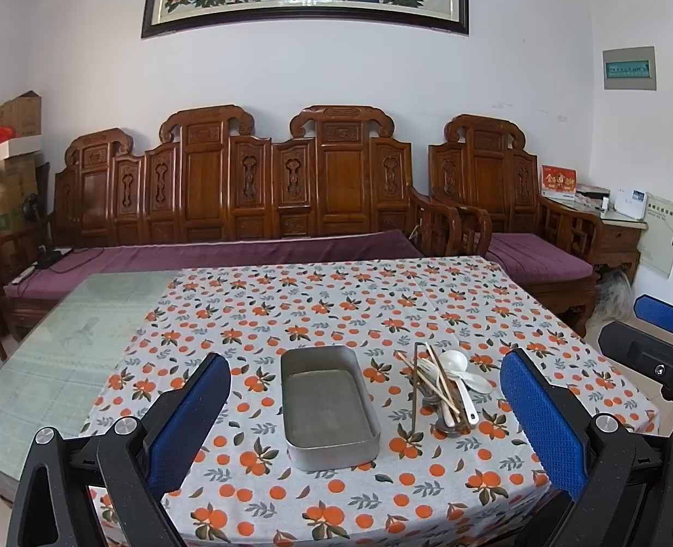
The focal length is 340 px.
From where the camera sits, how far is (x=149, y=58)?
4.371 ft

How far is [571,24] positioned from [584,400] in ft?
7.771

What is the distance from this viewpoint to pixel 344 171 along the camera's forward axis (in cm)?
160.1

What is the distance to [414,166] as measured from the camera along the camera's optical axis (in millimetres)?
1693

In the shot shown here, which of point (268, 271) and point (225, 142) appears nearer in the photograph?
point (268, 271)

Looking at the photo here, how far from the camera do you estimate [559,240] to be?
1488mm

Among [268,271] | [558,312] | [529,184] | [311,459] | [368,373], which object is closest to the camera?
[311,459]

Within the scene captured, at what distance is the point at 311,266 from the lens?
100.5 cm

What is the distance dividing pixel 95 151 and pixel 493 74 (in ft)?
7.588

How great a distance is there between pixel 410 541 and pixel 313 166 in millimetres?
1546

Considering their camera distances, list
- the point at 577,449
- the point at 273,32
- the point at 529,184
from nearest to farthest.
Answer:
1. the point at 577,449
2. the point at 273,32
3. the point at 529,184

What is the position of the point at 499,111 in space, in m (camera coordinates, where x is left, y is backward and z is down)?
(-0.928, -1.594, -0.936)

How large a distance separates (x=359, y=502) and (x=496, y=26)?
2190mm

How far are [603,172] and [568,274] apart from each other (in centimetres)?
111.7

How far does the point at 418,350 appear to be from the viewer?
0.621 m

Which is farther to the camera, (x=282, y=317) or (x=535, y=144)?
(x=535, y=144)

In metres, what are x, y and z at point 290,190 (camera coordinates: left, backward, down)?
(0.229, -1.596, -0.404)

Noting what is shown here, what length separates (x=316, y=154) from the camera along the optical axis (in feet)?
5.164

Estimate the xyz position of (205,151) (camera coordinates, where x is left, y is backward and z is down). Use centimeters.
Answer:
(67.4, -151.9, -60.2)

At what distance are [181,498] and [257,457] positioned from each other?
0.416ft

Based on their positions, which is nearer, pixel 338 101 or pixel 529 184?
pixel 338 101

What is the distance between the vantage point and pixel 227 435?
432 millimetres

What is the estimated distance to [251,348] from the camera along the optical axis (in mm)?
632
